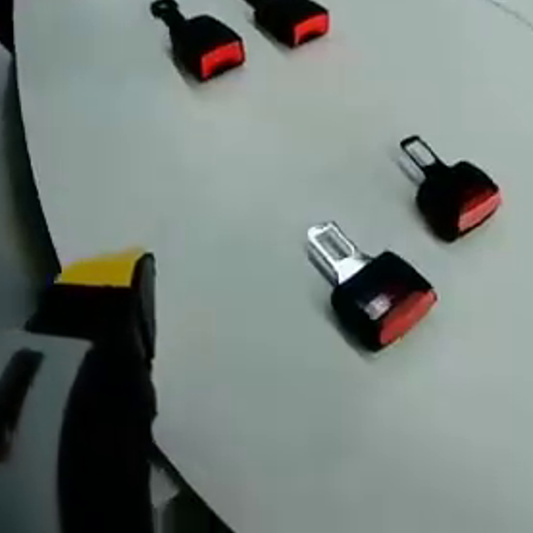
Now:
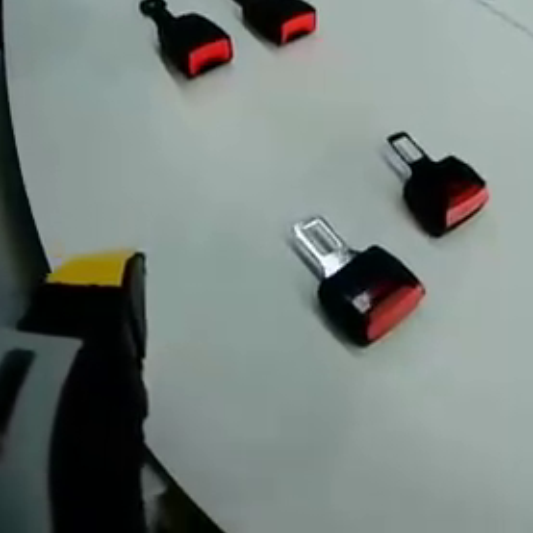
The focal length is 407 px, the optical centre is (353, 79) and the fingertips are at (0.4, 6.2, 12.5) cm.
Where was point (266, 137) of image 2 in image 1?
[279, 141]
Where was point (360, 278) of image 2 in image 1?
[373, 283]
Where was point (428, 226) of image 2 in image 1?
[440, 231]
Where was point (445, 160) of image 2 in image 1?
[458, 165]
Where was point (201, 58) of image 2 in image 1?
[213, 61]
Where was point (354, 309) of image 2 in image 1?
[366, 315]
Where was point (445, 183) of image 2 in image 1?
[458, 188]
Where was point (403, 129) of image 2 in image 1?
[415, 133]
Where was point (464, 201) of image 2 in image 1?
[476, 206]
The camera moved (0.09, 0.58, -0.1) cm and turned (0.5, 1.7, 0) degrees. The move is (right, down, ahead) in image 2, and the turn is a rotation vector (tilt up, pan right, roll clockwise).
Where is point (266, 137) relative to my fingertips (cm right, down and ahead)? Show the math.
Match in image 1: (279, 141)
Lens distortion: small
With the camera's turn undone = (279, 141) rotated by (-0.5, -1.7, 0) degrees = (266, 145)
Parallax in y = 145 - 137 = 8 px, too small to triangulate
Depth ≈ 31.1 cm
Right of the camera ≈ -6.8 cm
Down from the camera ≈ 4.5 cm
From the fingertips = (right, down, depth) - fingertips = (-6.8, 4.5, 31.1) - (0.4, 6.2, 12.5) = (-7.2, -1.7, 18.6) cm
Is that point where the fingertips would close? no
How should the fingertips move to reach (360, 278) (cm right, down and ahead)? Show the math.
Match in image 1: (373, 283)
Lens distortion: too large to triangulate
Depth ≈ 21.0 cm
Right of the camera ≈ 0.4 cm
Down from the camera ≈ 11.2 cm
From the fingertips = (right, down, depth) - fingertips = (0.4, 11.2, 21.0) - (0.4, 6.2, 12.5) = (0.0, 5.0, 8.5) cm
Is that point where the fingertips would close? no
